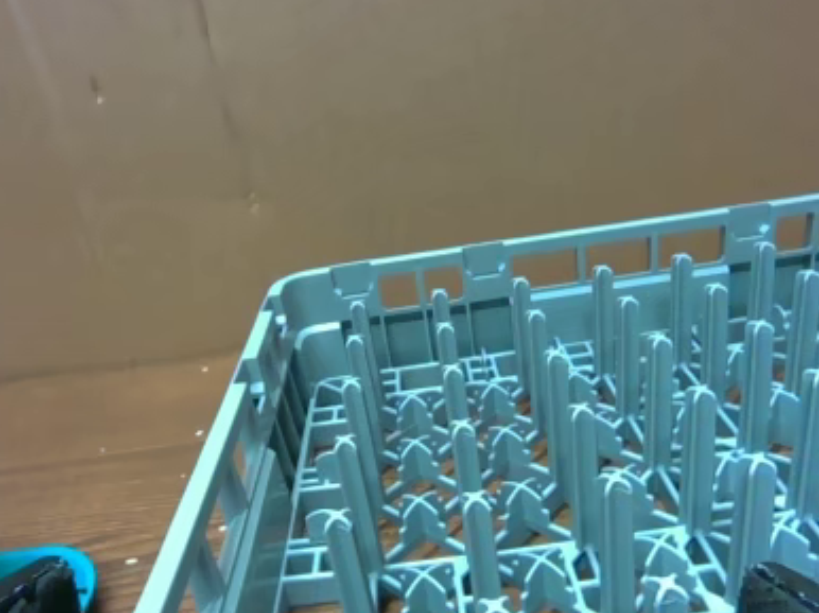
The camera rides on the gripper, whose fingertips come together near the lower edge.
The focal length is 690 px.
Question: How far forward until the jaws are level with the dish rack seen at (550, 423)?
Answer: 0.25 m from the fingertips.

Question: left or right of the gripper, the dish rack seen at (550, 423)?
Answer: Hmm, right.

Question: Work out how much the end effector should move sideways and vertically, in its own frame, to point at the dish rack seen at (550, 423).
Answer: You'd move 0.08 m right and 0.12 m down.

